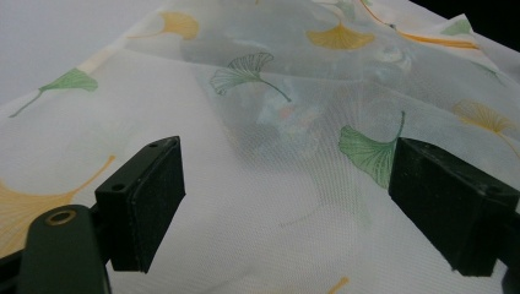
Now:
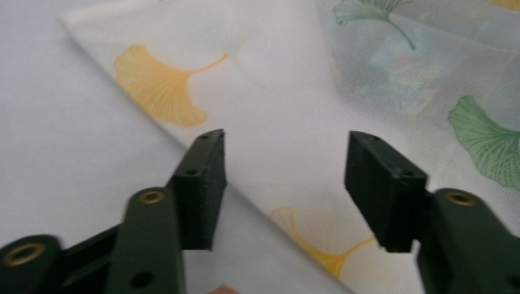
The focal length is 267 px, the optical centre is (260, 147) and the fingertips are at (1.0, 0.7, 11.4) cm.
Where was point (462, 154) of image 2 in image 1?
[363, 177]
